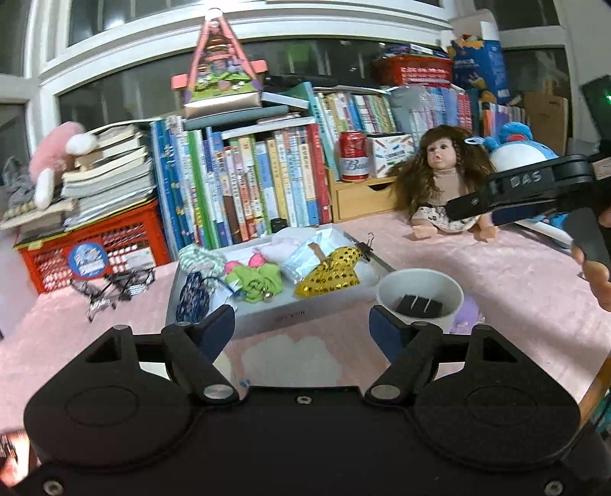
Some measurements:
Tell me if the white cup at pixel column 420, row 294 is beyond 0.4m from the camera.

No.

From where the camera sits, does the spot at pixel column 368, row 282 lie nearer than the spot at pixel column 247, row 251?

Yes.

So how far away from us is the spot at pixel column 167, row 314 in this picture? I need it in m. A rough figure will do. Just the number.

0.32

Work out how far the spot at pixel column 107, row 191 is from the camera's viewpoint. I need it in m. A rough figure will do. Just the number.

0.44

